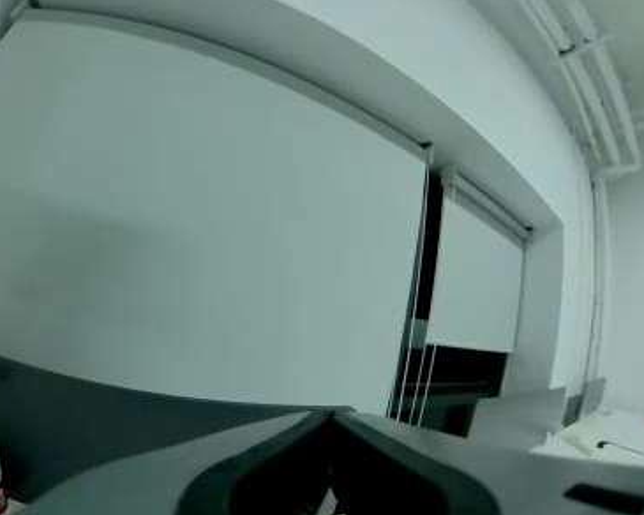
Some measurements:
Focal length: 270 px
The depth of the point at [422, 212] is 77.8 cm.
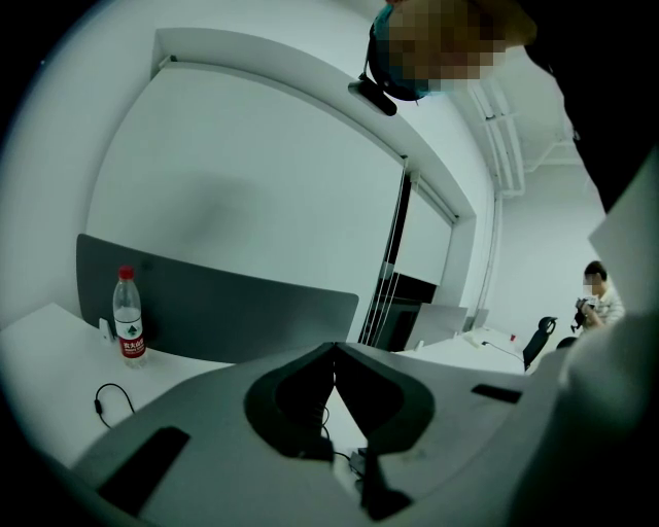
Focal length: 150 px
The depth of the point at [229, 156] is 38.5 cm.
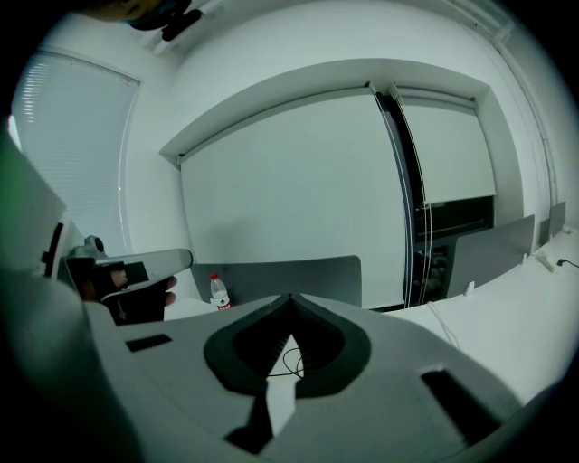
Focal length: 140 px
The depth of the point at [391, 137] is 44.8 cm.
